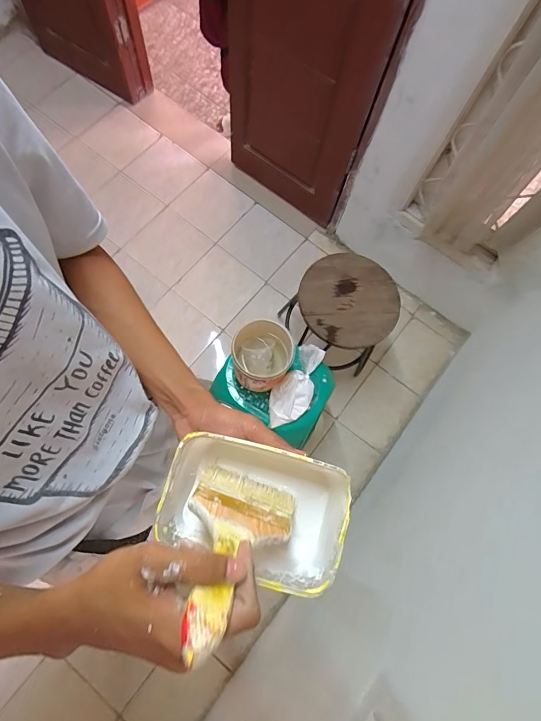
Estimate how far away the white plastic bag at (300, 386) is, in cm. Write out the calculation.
Edge pixels: (306, 345), (276, 427)
Real span ≈ 24.3 cm
Apparent span = √((306 - 276)² + (427 - 345)²) = 87 px
Focal length ≈ 380 px
Distance = focal length · real span / apparent span = 380 · 24.3 / 87 = 106.1 cm
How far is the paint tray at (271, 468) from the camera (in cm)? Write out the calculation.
Edge pixels: (164, 484), (344, 540)
Real span ≈ 18.3 cm
Apparent span = √((344 - 164)² + (540 - 484)²) = 189 px
Distance = focal length · real span / apparent span = 380 · 18.3 / 189 = 36.8 cm
